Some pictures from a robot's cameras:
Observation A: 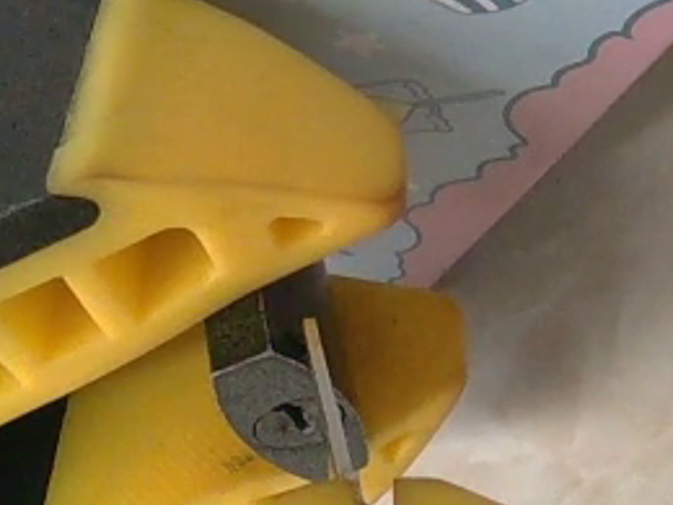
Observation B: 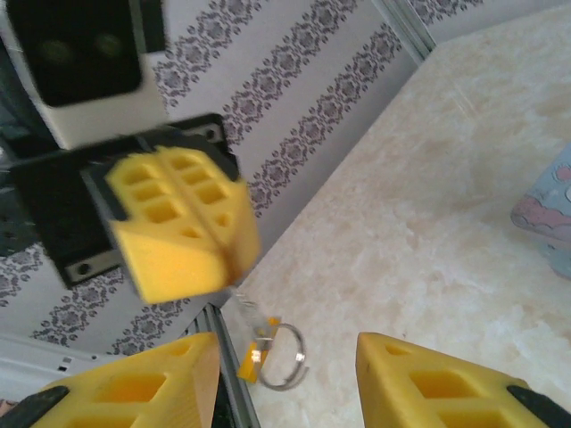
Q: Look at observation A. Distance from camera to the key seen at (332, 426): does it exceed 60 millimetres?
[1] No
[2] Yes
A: [2]
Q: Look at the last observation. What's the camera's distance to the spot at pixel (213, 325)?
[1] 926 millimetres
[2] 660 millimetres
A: [2]
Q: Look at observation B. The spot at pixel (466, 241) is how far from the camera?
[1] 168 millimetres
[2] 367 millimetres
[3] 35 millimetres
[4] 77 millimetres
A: [2]
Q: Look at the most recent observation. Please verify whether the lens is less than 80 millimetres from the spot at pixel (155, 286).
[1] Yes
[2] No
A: [2]
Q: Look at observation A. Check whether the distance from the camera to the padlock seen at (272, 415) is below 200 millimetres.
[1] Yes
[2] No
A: [1]
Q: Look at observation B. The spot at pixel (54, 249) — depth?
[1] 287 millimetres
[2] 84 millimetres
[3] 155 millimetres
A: [3]
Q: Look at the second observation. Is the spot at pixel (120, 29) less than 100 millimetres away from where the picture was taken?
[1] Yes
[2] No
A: [2]
